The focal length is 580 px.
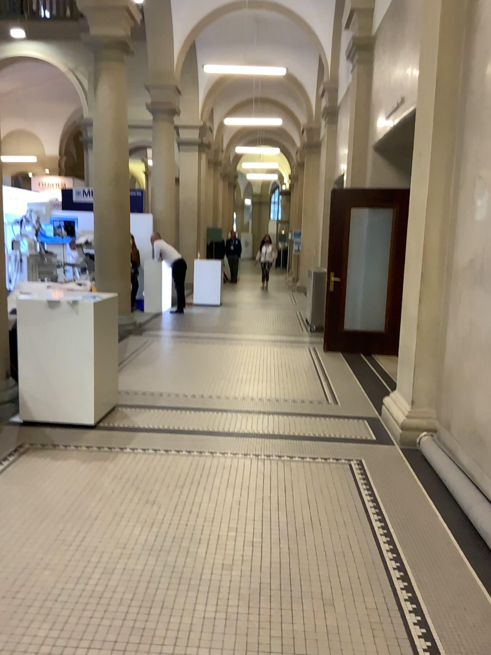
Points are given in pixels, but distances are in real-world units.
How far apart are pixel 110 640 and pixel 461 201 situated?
10.8 ft

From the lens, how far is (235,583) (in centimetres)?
252

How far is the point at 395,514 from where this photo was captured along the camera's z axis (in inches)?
126

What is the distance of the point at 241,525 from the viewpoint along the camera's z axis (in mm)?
2995

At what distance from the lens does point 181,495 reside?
3.31 m

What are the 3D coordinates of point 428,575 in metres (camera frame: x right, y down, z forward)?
(0.81, 1.10, 2.62)

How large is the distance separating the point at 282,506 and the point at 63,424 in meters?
2.05

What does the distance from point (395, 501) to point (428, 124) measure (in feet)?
8.64

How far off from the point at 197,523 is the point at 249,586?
0.58 meters

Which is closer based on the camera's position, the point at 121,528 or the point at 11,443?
the point at 121,528

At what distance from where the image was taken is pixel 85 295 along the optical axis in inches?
178

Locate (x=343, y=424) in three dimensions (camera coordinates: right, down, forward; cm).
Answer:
(77, 76, 463)

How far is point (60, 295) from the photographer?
4520 millimetres

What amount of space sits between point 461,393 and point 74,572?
2598 millimetres

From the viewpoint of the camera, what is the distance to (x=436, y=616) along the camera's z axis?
2.35 m

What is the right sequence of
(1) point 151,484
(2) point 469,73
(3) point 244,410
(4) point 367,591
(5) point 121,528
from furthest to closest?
(3) point 244,410 → (2) point 469,73 → (1) point 151,484 → (5) point 121,528 → (4) point 367,591

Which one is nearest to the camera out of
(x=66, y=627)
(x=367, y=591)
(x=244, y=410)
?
(x=66, y=627)

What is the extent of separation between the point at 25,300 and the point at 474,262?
3.24m

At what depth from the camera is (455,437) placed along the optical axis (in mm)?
3898

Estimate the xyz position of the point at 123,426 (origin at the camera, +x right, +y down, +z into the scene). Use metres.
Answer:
(-0.92, 0.75, 4.41)

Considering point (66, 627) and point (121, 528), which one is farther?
point (121, 528)

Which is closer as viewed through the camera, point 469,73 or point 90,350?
point 469,73

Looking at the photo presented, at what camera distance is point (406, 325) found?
15.1 feet
